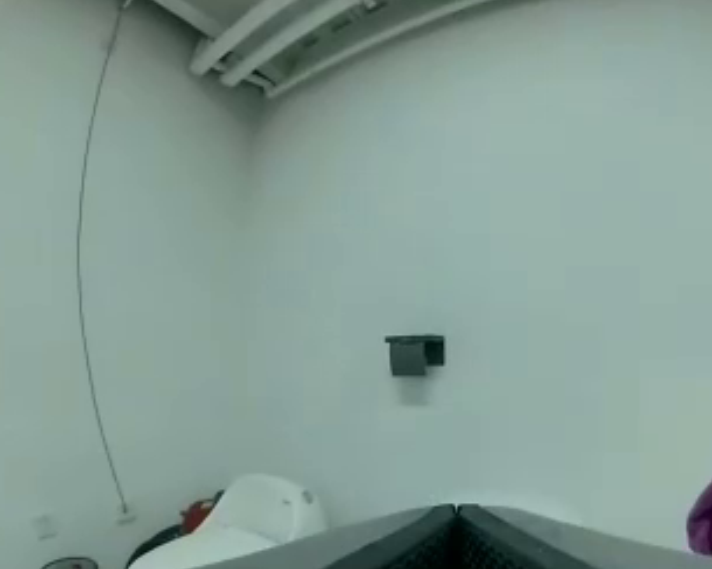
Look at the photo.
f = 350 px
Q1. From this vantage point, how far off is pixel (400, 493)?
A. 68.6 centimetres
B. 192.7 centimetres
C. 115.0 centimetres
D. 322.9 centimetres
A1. C

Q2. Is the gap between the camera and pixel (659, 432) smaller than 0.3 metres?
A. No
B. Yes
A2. A

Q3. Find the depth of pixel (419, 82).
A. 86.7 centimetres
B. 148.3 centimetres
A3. B

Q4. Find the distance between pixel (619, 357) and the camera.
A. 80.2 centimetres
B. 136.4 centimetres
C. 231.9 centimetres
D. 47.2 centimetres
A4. A

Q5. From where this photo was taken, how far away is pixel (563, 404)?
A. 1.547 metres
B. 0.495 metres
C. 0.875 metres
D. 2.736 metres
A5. C

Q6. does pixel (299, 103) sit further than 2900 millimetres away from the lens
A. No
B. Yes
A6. A

